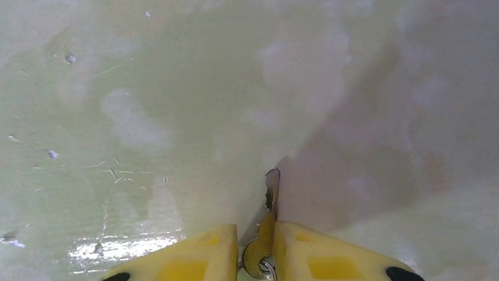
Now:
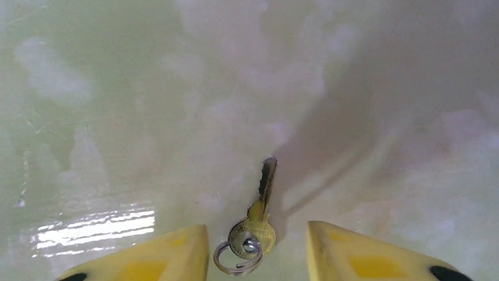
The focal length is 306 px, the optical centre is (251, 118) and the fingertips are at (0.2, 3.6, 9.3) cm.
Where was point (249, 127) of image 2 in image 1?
[329, 182]
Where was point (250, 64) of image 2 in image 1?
[331, 117]
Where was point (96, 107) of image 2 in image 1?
[175, 158]
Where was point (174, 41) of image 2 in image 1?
[255, 92]
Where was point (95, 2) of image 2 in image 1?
[178, 55]
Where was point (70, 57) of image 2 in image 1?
[152, 108]
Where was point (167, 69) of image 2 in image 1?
[247, 121]
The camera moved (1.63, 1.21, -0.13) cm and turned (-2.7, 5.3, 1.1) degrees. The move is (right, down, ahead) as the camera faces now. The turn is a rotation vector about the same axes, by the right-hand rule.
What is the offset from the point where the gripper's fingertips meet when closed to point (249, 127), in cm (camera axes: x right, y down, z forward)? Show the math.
In image 1: (329, 182)
Lens distortion: small
Without the rotation = (329, 182) rotated by (2.7, -5.3, -1.1) degrees = (300, 165)
Parallax in x = 300 - 249 = 51 px
Pixels from centre = 300 - 251 = 49 px
Depth = (focal length × move right - pixels from centre × move ahead) / parallax = (306 × 1.63 - 49 × (-0.13)) / 51 = (498.78 - (-6.37)) / 51 = 505.15 / 51 = 9.9 cm
Right of the camera = (x - centre x) × depth / focal length = (249 - 251) × 9.9 / 306 = -0.1 cm
Down from the camera = (y - centre y) × depth / focal length = (127 - 118) × 9.9 / 306 = 0.3 cm
From the fingertips = (right, down, depth) - fingertips = (-0.1, 0.3, 9.9) - (0.2, 3.6, 9.3) = (-0.3, -3.3, 0.6) cm
Between the fingers? no
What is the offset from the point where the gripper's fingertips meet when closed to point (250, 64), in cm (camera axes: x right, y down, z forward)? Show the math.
In image 1: (331, 117)
Lens distortion: small
Without the rotation = (331, 117) rotated by (2.7, -5.3, -1.1) degrees = (301, 101)
Parallax in x = 301 - 250 = 51 px
Pixels from centre = 301 - 251 = 50 px
Depth = (focal length × move right - pixels from centre × move ahead) / parallax = (306 × 1.63 - 50 × (-0.13)) / 51 = (498.78 - (-6.5)) / 51 = 505.28 / 51 = 9.9 cm
Right of the camera = (x - centre x) × depth / focal length = (250 - 251) × 9.9 / 306 = 0.0 cm
Down from the camera = (y - centre y) × depth / focal length = (64 - 118) × 9.9 / 306 = -1.7 cm
From the fingertips = (right, down, depth) - fingertips = (0.0, -1.7, 9.9) - (0.2, 3.6, 9.3) = (-0.2, -5.3, 0.6) cm
Between the fingers? no
